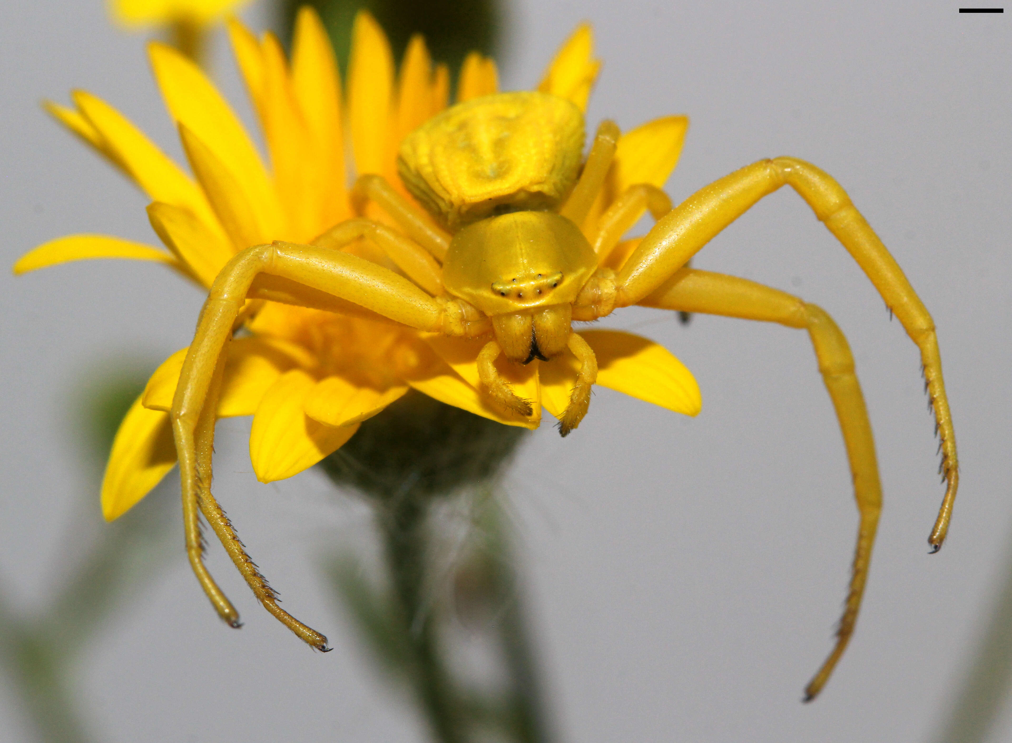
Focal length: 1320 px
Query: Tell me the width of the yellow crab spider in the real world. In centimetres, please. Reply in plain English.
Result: The yellow crab spider is approximately 2.2 cm in width.
